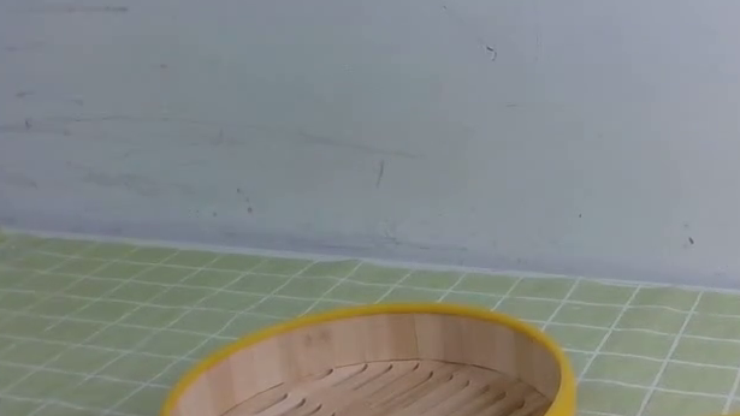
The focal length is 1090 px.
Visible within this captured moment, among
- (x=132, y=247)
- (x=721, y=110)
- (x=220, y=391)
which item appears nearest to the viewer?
(x=220, y=391)

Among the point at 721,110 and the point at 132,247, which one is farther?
the point at 132,247

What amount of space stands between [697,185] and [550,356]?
0.268 m

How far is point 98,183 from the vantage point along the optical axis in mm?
1075

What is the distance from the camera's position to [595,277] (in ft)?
2.836

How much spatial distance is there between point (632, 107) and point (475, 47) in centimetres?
12.9

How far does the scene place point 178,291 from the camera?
96.4cm

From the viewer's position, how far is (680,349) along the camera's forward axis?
0.736 meters

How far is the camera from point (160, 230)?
1.063 m

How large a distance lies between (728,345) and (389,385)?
25.7cm

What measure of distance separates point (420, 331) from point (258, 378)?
0.102 meters

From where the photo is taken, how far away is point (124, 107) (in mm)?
1025

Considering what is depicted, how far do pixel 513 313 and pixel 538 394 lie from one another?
0.229 m

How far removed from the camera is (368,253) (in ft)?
3.145

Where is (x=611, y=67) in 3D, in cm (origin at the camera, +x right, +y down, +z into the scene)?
(17.7, -10.3, 79.7)

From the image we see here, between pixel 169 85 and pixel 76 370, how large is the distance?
28.5 centimetres

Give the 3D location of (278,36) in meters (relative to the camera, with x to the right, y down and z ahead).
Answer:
(-0.075, -0.142, 0.920)

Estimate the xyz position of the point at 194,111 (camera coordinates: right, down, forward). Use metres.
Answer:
(-0.156, -0.086, 0.989)

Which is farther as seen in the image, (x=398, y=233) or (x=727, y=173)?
(x=398, y=233)

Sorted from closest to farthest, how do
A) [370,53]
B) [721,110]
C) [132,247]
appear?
[721,110] < [370,53] < [132,247]

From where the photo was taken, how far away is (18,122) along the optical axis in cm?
109.2

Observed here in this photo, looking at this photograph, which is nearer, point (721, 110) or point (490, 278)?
point (721, 110)

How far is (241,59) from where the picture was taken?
0.945 meters
